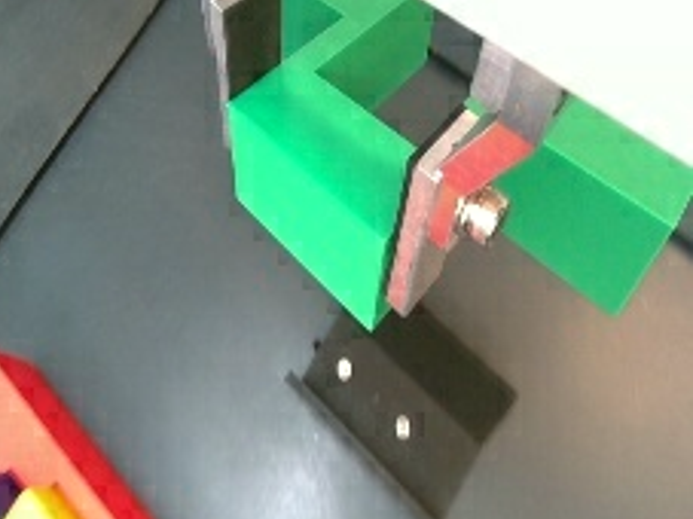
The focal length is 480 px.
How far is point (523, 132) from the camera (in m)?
0.097
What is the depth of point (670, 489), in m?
0.307
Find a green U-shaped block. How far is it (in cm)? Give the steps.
Pixel: (315, 163)
Edges: (229, 110), (407, 141)
Size in the image = √((407 − 229)² + (141 − 110)²) = 181 px
Actual size ≈ 5.7 cm
Depth = focal length × actual size ÷ size in the image = 480 × 5.7 ÷ 181 = 15.1 cm
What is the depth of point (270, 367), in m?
0.362
